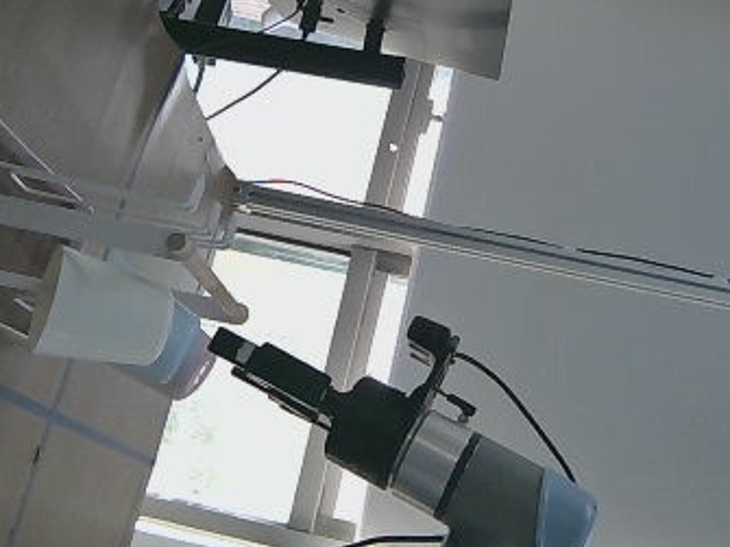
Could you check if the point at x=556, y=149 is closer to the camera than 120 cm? No
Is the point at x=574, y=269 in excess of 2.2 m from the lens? No
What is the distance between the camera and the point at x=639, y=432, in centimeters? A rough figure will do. Approx. 256 cm
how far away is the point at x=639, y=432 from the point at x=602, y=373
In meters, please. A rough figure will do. Approx. 0.17 m
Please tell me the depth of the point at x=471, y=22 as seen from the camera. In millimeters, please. Approx. 1051 mm
